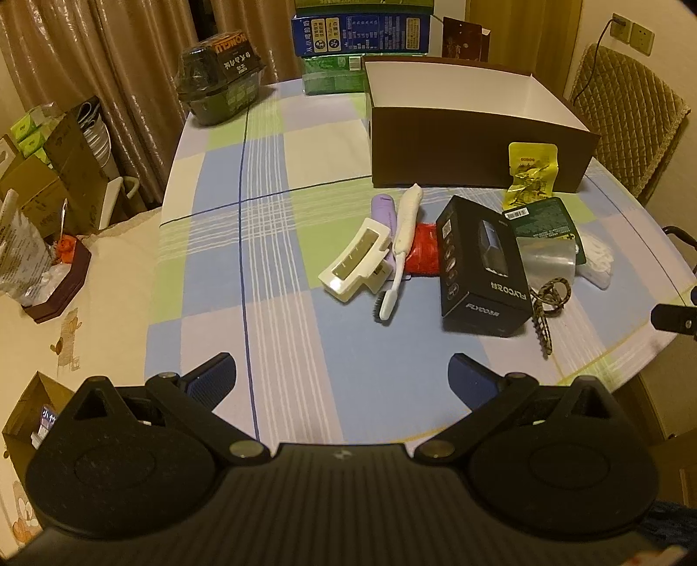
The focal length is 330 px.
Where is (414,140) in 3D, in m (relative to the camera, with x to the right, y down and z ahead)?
(0.090, -0.171, 0.377)

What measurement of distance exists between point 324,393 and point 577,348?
0.265 m

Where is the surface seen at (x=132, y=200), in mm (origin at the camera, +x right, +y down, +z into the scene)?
(-1053, -381, 1345)

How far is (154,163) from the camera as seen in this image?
1.464 m

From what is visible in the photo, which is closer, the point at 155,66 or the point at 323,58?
the point at 323,58

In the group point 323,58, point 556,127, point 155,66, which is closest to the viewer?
point 556,127

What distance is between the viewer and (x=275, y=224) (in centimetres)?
40.8

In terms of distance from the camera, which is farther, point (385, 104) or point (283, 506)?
point (385, 104)

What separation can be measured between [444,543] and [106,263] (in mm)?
1010

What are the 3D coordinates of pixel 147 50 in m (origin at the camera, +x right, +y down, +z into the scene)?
(-0.918, -1.068, 1.036)

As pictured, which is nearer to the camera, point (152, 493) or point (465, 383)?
point (152, 493)

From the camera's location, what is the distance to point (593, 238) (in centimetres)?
32.9

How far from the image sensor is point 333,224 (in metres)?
0.401

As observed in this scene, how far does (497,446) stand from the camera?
0.057 meters

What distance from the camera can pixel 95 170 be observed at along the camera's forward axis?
3.340 feet

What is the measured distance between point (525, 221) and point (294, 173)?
13.16 inches

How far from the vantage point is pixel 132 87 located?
3.641ft

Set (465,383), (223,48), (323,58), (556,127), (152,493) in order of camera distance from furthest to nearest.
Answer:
1. (323,58)
2. (223,48)
3. (556,127)
4. (465,383)
5. (152,493)

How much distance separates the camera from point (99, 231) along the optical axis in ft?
2.767

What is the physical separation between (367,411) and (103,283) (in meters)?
0.824

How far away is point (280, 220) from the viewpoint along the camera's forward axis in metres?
0.410

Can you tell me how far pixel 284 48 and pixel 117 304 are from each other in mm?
1291

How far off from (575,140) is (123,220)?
1.562 meters
